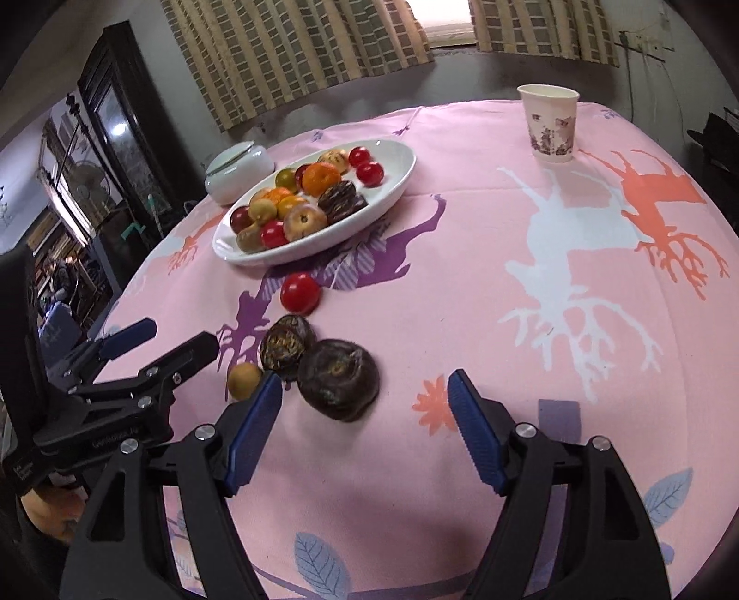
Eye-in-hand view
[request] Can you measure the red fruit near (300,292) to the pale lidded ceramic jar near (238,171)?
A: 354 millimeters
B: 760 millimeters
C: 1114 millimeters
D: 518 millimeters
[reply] A
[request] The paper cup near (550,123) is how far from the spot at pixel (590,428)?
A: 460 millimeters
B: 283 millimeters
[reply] B
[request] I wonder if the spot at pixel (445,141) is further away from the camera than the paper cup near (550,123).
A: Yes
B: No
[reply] A
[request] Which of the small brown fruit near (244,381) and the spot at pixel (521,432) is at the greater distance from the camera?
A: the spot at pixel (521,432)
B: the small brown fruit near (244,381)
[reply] B
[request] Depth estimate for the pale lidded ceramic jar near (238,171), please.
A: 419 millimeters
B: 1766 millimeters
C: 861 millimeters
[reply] A
